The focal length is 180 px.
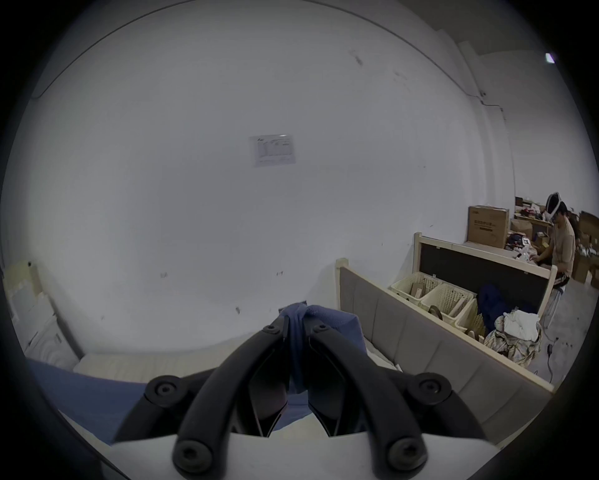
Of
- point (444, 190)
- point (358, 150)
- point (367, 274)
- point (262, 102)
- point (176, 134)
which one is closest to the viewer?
point (176, 134)

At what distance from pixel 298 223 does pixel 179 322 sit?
92.0cm

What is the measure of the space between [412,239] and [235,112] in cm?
161.2

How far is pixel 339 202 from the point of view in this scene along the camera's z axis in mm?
1048

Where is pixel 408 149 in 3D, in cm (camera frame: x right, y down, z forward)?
(90.2, -75.4, 117.1)

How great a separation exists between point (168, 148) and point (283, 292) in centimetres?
102.9

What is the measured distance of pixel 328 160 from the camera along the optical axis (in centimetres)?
97.3

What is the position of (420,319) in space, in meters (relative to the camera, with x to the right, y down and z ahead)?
(0.385, 0.252, 0.443)

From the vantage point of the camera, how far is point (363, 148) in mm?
1035

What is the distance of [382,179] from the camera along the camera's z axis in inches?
44.54

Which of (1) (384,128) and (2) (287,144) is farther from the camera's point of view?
(1) (384,128)

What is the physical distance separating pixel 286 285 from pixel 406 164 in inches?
51.30

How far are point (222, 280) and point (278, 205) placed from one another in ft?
1.66

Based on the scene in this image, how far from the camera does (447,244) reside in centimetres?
102.7

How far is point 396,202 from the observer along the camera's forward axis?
121.4cm

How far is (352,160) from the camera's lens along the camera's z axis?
102.7 centimetres

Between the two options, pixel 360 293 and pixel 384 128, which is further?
pixel 384 128

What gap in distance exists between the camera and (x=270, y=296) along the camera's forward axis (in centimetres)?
99.7

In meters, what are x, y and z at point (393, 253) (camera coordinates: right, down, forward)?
(0.748, 0.102, 1.293)

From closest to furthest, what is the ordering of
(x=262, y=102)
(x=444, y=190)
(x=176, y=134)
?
1. (x=176, y=134)
2. (x=262, y=102)
3. (x=444, y=190)

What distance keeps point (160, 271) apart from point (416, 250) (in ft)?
6.09

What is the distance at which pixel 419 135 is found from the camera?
119.3 centimetres

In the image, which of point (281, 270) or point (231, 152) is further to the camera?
point (281, 270)
